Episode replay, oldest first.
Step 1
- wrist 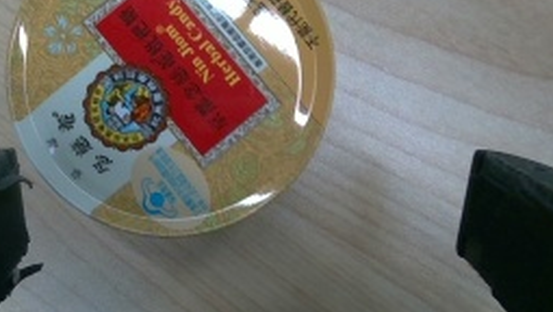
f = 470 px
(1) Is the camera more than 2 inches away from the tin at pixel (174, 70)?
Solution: Yes.
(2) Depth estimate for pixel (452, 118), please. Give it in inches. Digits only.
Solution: 5
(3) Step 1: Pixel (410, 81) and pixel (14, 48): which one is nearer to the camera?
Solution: pixel (14, 48)
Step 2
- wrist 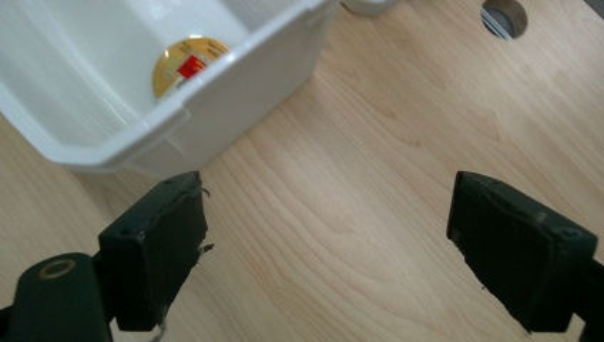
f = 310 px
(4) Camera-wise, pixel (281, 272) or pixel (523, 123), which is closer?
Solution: pixel (281, 272)
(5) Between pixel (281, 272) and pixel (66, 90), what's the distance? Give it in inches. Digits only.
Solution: 9
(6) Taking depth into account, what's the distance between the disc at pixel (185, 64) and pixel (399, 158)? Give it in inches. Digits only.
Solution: 7
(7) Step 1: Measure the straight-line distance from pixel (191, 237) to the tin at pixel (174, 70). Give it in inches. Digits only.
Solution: 2
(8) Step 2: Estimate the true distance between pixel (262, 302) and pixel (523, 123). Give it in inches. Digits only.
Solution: 11
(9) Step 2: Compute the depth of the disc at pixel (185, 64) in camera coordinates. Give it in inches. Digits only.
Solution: 9
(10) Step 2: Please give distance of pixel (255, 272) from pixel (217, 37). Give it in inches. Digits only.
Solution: 8
